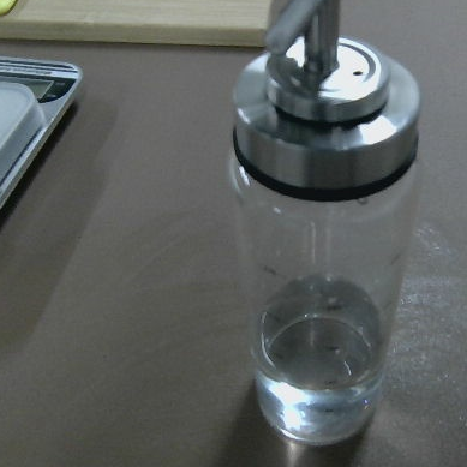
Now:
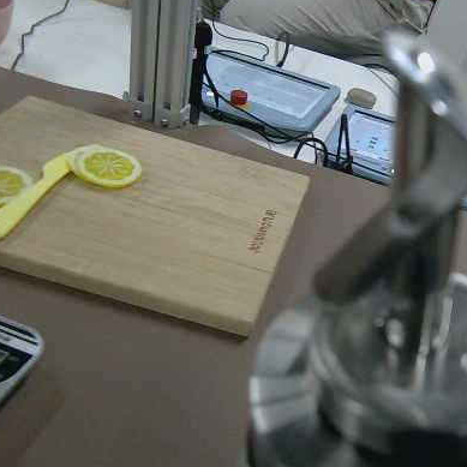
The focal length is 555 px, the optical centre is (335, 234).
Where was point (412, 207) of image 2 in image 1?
moved
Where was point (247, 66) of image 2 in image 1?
out of view
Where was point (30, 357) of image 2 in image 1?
[74, 80]
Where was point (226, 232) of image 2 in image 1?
out of view
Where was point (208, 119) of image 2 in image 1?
out of view
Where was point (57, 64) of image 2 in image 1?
out of view
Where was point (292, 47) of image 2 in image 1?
out of view
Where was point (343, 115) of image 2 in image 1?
out of view
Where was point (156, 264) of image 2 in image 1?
[160, 4]
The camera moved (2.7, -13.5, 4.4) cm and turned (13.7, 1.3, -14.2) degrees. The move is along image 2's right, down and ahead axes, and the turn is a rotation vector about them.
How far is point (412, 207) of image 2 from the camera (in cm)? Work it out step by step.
In image 1: it moved, so can't triangulate
Estimated depth ≈ 14.0 cm
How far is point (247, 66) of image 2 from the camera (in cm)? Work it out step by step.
In image 1: out of view, so can't triangulate
Estimated depth ≈ 105.7 cm
